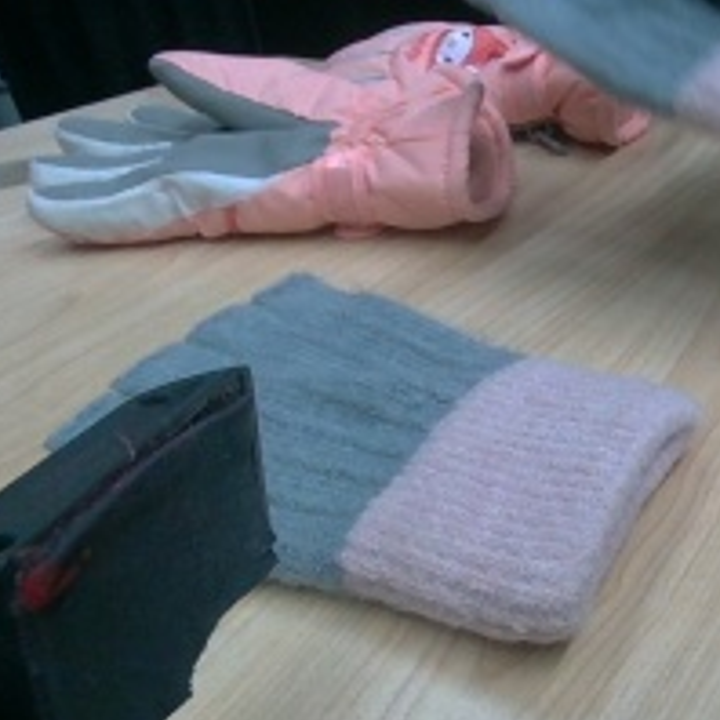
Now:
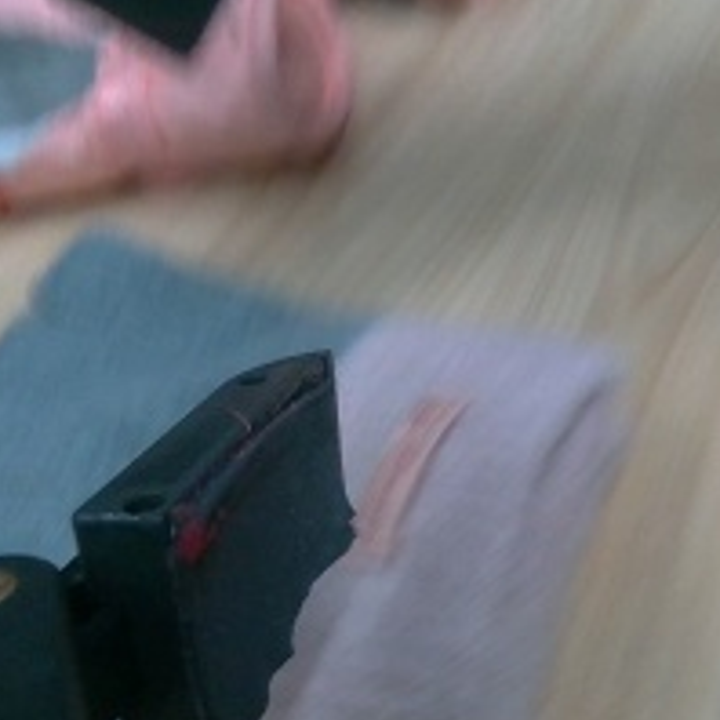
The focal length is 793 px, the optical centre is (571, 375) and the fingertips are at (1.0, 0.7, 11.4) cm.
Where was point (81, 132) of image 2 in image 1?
[305, 185]
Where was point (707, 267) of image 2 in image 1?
out of view
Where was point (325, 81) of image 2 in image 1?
[494, 175]
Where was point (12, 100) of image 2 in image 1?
[261, 161]
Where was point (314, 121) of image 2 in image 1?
[480, 203]
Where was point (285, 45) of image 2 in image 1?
[469, 146]
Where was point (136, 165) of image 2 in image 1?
[339, 216]
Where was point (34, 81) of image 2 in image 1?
[280, 151]
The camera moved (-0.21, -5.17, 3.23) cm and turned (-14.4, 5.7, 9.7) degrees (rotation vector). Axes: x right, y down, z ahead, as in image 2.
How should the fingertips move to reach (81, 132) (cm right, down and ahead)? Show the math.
Same point in image 1: (305, 185)
Lens distortion: small
With the camera's turn undone = (305, 185) rotated by (14.4, -5.7, -9.7) degrees = (133, 7)
Shift in y = 7 - 132 = -125 px
Pixels from centre = 7 - 375 = -368 px
Depth = (focal length × move down - pixels from centre × move ahead) / shift = (793 × (-5.17) - (-368) × 3.23) / (-125) = (-4099.81 - (-1188.64)) / (-125) = -2911.17 / (-125) = 23.3 cm
Right of the camera ≈ -14.6 cm
Down from the camera ≈ -7.2 cm
Offset = (right, down, depth) - fingertips = (-14.6, -7.2, 23.3) - (1.0, 0.7, 11.4) = (-15.6, -7.9, 11.9) cm
Is that point where the fingertips would close? no
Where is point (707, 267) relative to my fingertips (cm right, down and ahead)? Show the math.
Same point in image 1: out of view, so can't triangulate
Depth by eye ≈ 20.3 cm
Right of the camera = (x - centre x) × depth / focal length = (707 - 571) × 20.3 / 793 = 3.5 cm
Down from the camera = (y - centre y) × depth / focal length = (267 - 375) × 20.3 / 793 = -2.8 cm
Offset = (right, down, depth) - fingertips = (3.5, -2.8, 20.3) - (1.0, 0.7, 11.4) = (2.5, -3.5, 8.9) cm
Is that point where the fingertips would close? no
